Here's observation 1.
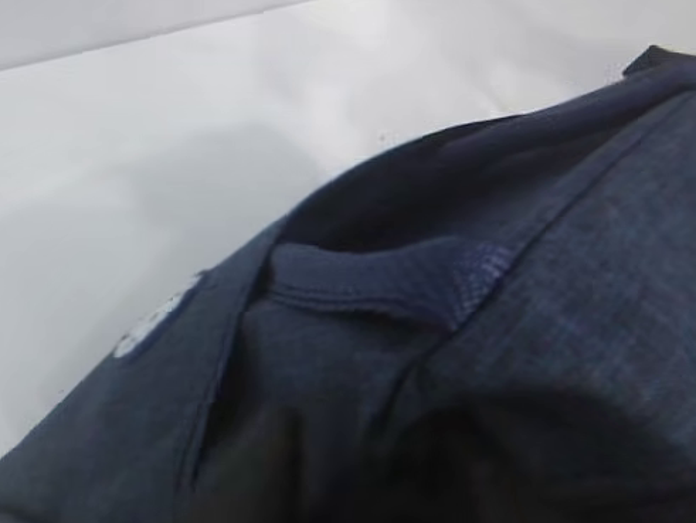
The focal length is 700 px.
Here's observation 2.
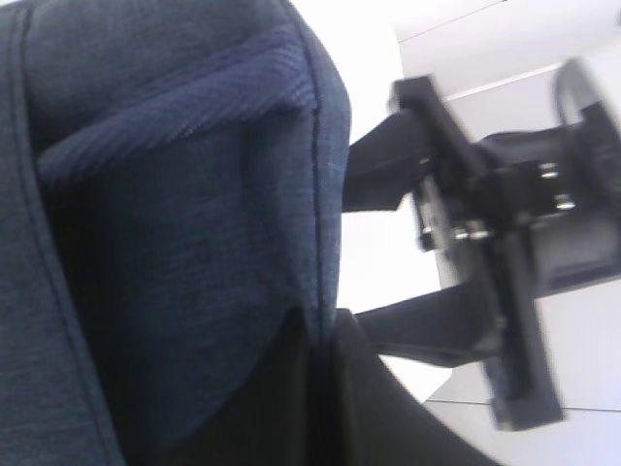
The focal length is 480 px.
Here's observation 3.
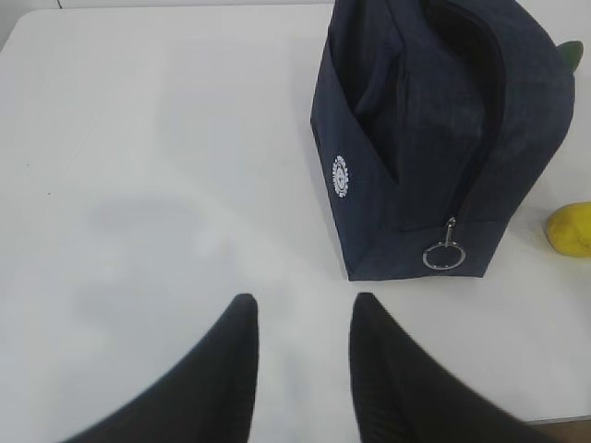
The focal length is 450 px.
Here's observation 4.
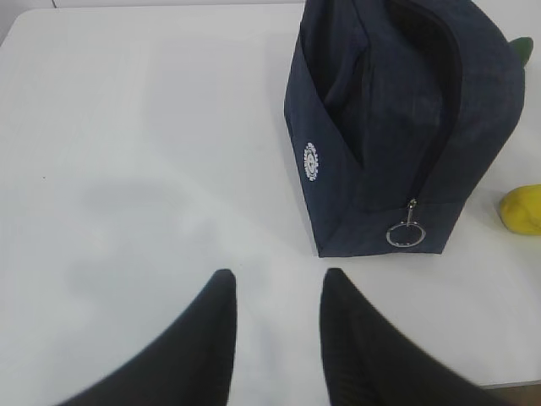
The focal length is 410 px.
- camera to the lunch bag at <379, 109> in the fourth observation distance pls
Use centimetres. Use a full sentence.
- From the lens, the lunch bag at <379, 109> in the fourth observation is about 25.8 cm away.
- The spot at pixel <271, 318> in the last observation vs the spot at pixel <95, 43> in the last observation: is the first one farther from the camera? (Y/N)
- N
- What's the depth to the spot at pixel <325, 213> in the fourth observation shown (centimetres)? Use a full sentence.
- The distance from the camera to the spot at pixel <325, 213> in the fourth observation shown is 34.2 cm.
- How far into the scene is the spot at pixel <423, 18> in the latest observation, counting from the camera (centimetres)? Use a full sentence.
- The depth of the spot at pixel <423, 18> in the latest observation is 26.7 cm.
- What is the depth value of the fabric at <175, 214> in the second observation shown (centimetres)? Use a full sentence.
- The estimated depth of the fabric at <175, 214> in the second observation shown from the camera is 11.1 cm.
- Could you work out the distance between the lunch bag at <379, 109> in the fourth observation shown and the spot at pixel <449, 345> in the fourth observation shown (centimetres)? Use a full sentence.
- The estimated distance from the spot at pixel <449, 345> in the fourth observation shown to the lunch bag at <379, 109> in the fourth observation shown is 20.0 cm.
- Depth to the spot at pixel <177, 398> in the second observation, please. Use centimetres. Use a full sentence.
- Measured from the camera, the spot at pixel <177, 398> in the second observation is 11.6 cm away.
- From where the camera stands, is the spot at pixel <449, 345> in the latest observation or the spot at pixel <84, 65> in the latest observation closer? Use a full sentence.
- Looking at the spot at pixel <449, 345> in the latest observation and the spot at pixel <84, 65> in the latest observation, what sits nearer the lens is the spot at pixel <449, 345> in the latest observation.
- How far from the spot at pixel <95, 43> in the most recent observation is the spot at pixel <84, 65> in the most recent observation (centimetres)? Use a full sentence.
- The vector from the spot at pixel <84, 65> in the most recent observation to the spot at pixel <95, 43> in the most recent observation has a length of 4.9 cm.
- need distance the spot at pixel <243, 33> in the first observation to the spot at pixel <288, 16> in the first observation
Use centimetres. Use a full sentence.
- The spot at pixel <288, 16> in the first observation lies at a distance from the spot at pixel <243, 33> in the first observation of about 3.9 cm.
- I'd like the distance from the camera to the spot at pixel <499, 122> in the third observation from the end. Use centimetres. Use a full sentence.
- The spot at pixel <499, 122> in the third observation from the end lies at roughly 113.0 cm from the camera.
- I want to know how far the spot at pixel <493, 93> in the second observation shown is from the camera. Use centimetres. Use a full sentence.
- The spot at pixel <493, 93> in the second observation shown sits 113.7 cm from the camera.
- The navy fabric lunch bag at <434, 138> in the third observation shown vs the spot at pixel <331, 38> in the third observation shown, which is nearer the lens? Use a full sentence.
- Looking at the navy fabric lunch bag at <434, 138> in the third observation shown and the spot at pixel <331, 38> in the third observation shown, the camera sits closer to the navy fabric lunch bag at <434, 138> in the third observation shown.
